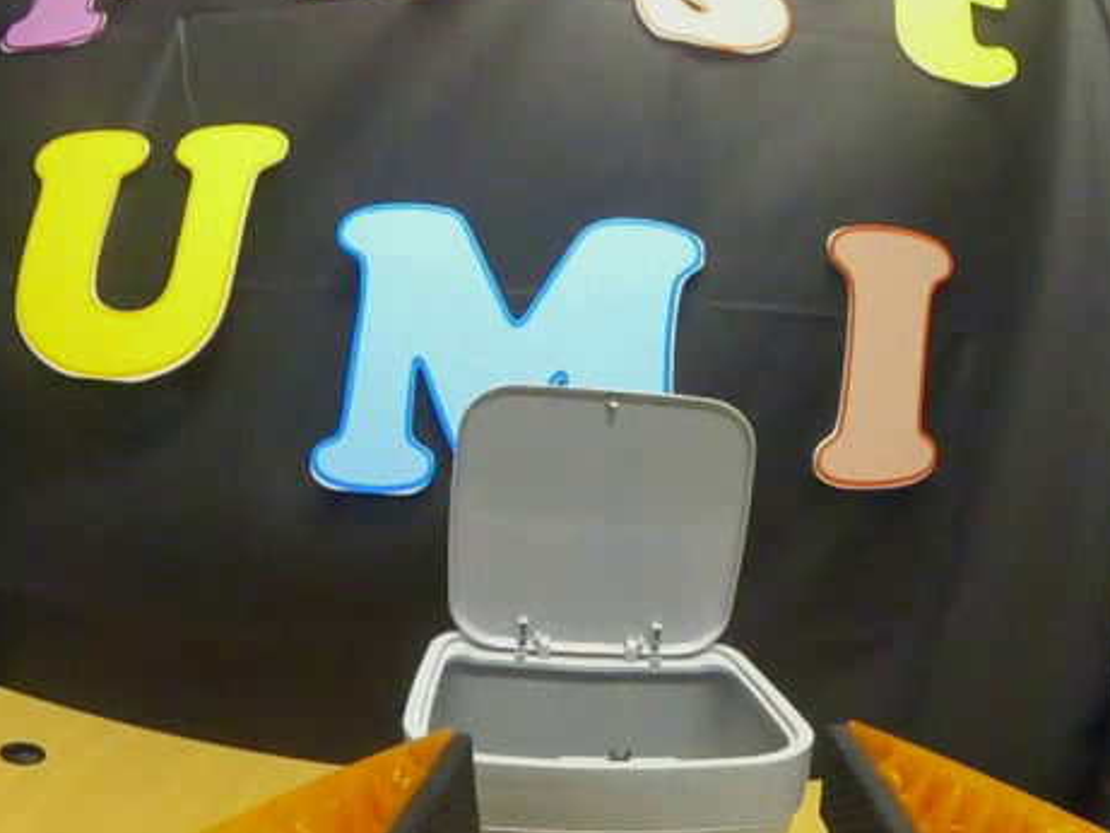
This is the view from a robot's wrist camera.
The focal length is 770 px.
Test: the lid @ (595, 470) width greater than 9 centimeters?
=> yes
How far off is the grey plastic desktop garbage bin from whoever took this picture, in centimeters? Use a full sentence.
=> The camera sees the grey plastic desktop garbage bin at a depth of 49.2 centimeters.
